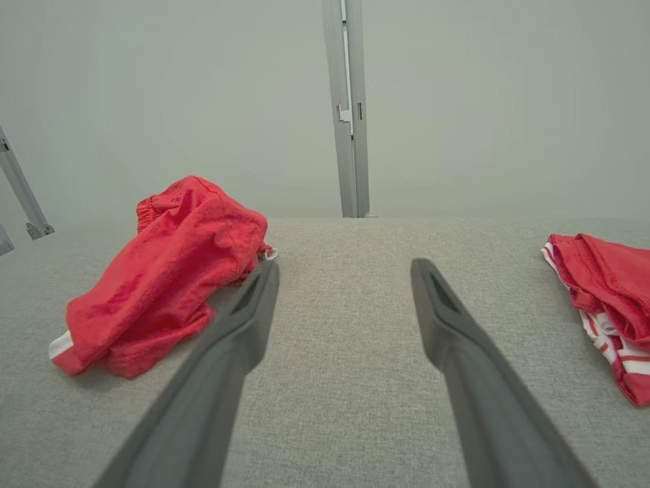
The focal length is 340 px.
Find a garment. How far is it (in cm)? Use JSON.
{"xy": [193, 251], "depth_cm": 28.6}
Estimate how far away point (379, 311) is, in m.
0.308
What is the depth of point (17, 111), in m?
0.907
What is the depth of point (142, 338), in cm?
27.2
